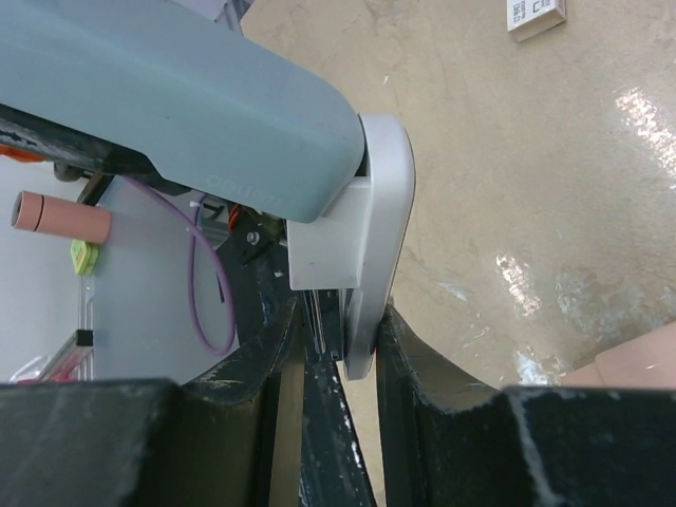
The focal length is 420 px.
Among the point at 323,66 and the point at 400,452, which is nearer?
the point at 400,452

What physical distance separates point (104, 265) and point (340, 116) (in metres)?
0.776

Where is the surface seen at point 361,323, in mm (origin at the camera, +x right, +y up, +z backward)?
(4, -18, -120)

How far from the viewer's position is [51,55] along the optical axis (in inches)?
2.51

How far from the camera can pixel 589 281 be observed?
223mm

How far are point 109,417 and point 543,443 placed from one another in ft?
0.110

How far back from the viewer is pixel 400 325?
0.378ft

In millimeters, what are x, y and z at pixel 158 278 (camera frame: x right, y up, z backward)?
(-258, -25, -569)

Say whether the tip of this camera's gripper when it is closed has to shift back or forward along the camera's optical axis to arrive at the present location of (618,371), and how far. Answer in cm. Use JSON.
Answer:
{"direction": "forward", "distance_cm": 3.6}

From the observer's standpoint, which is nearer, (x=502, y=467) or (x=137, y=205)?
(x=502, y=467)

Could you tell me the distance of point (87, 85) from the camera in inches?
2.63

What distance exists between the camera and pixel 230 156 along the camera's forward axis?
3.04 inches

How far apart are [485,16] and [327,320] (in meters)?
0.276

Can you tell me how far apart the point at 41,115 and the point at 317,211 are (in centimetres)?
5.1

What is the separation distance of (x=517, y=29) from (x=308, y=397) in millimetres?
308

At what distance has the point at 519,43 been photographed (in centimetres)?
27.5

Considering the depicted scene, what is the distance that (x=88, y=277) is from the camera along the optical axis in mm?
782

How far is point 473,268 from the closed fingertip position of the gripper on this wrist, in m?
0.148

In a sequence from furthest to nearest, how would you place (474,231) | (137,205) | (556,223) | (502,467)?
1. (137,205)
2. (474,231)
3. (556,223)
4. (502,467)

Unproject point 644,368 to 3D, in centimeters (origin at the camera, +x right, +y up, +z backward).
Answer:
(12.9, -4.7, -17.8)

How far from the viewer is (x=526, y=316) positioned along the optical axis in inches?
9.56

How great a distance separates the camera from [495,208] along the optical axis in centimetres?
26.7

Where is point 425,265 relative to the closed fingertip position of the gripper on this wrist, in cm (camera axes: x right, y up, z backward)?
(5.7, 1.4, -14.7)

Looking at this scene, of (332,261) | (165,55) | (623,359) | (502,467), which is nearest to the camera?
(502,467)

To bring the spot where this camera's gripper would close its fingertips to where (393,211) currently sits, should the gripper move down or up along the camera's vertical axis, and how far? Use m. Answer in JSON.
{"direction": "up", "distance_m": 0.028}

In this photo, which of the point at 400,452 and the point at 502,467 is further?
the point at 400,452

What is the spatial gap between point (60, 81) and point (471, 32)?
1.005 ft
